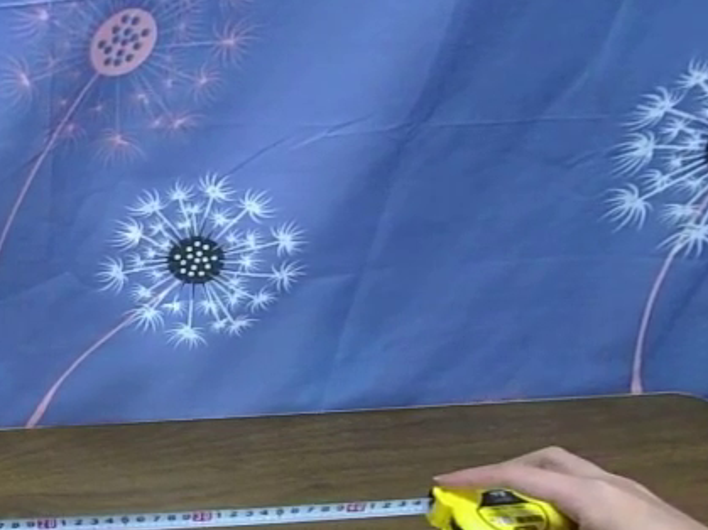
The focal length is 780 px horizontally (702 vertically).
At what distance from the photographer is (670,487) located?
0.712m

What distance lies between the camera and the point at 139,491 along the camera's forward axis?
1.941 ft

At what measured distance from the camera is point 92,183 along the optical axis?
52.6cm

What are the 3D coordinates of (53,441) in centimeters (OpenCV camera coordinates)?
(-24.4, 16.2, 62.7)

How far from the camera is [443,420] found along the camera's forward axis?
74.2 cm

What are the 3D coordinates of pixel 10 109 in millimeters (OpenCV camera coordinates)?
(-196, -108, 450)

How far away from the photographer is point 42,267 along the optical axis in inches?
21.31

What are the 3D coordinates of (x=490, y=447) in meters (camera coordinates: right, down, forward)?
(0.108, 0.167, 0.715)

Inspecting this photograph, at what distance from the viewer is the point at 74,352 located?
59.9 cm

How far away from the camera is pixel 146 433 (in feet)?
2.178

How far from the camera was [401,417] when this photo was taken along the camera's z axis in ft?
2.424

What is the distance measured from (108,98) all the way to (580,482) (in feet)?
1.194

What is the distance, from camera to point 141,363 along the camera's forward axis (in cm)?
61.9
